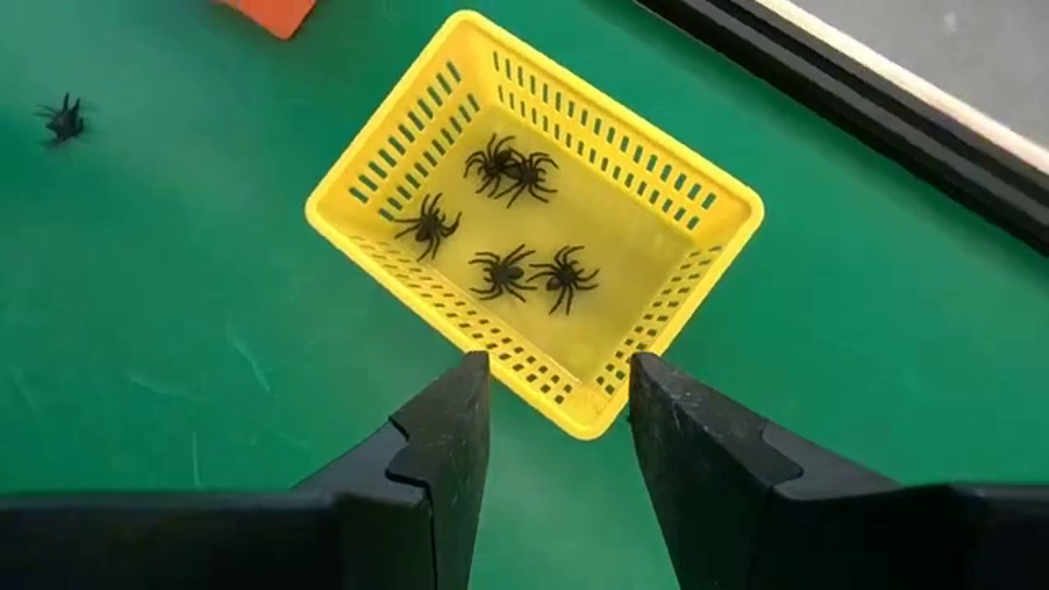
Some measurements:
How wide is the yellow basket, so I know how far to open the claw? I need it in centimeters. Digits only.
15.2
At what distance from the camera does the yellow basket appear? I need it in centimeters. Digits only.
21.6
